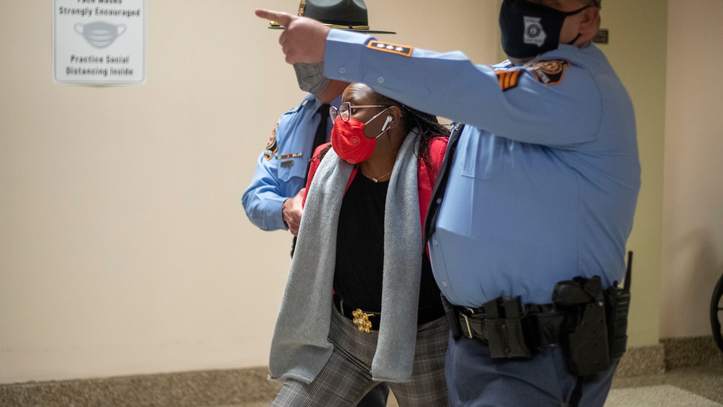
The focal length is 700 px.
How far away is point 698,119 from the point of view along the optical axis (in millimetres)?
4285

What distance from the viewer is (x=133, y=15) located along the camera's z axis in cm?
357

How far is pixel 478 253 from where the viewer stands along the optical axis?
60.2 inches

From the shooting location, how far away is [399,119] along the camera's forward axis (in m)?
2.03

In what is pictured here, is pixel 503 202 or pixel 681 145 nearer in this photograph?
pixel 503 202

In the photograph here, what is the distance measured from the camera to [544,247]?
1.51m

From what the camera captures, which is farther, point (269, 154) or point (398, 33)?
point (398, 33)

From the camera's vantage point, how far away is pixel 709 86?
4.29 metres

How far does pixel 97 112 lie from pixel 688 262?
3586mm

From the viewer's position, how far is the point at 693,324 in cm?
441

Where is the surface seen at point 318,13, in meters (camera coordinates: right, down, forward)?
(-0.15, -0.65, 2.40)

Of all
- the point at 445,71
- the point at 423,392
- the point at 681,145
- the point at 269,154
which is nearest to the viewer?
the point at 445,71

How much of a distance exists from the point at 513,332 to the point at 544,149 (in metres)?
0.40

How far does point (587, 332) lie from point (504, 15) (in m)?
0.74

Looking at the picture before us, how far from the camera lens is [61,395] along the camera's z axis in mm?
3614

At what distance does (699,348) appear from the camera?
440cm

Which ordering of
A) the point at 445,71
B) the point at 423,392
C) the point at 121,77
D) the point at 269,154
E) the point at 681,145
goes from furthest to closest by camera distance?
the point at 681,145
the point at 121,77
the point at 269,154
the point at 423,392
the point at 445,71

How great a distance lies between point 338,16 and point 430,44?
1.55 metres

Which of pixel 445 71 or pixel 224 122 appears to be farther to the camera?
pixel 224 122

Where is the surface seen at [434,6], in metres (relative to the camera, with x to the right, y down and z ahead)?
(0.40, -1.08, 3.86)

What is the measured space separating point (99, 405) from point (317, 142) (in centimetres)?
210

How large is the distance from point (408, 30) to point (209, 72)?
1.10 metres

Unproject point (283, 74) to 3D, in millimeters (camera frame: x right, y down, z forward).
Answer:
(-420, -692, 3751)
